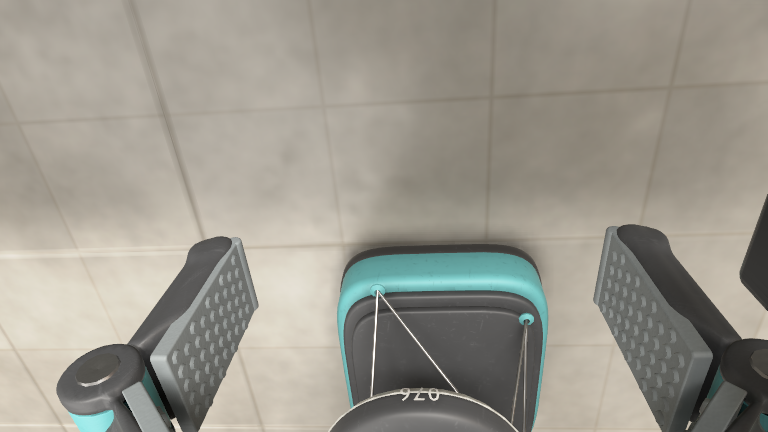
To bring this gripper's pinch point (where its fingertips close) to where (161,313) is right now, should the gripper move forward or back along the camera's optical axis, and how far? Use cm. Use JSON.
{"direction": "back", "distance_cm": 2.8}

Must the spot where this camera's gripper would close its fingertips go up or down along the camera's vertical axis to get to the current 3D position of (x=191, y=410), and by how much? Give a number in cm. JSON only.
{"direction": "down", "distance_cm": 2.8}

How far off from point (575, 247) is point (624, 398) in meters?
0.490

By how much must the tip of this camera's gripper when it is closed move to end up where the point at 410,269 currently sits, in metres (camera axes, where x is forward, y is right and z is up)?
(0.786, 0.040, -0.087)

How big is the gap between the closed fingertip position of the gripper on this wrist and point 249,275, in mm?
48

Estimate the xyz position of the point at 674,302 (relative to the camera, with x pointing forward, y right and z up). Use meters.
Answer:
(0.098, 0.058, -0.017)

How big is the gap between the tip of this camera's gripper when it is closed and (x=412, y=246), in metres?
0.851

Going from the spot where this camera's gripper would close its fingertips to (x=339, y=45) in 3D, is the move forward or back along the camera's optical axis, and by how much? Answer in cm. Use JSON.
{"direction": "forward", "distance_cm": 69.0}

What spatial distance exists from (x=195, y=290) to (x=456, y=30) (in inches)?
30.63

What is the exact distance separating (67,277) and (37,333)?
0.763ft

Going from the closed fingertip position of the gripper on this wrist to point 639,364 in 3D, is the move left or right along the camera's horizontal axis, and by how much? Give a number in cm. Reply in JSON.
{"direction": "right", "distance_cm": 4.7}

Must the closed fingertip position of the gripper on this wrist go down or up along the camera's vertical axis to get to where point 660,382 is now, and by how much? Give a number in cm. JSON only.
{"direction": "down", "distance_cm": 2.0}

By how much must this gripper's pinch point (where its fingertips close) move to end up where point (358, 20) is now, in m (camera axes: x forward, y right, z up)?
(0.668, -0.052, 0.337)

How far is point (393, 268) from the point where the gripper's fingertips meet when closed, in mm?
798

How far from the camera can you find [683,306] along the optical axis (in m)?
0.096

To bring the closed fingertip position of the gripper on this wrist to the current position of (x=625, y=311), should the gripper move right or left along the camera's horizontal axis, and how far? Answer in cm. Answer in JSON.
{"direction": "right", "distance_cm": 4.7}

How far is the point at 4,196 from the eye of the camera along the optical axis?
102.5 centimetres

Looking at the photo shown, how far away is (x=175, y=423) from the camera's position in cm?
137.9

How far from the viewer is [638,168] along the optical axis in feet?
2.963

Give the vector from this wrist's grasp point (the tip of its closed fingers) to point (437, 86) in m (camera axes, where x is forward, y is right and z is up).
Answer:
(0.715, 0.084, 0.241)
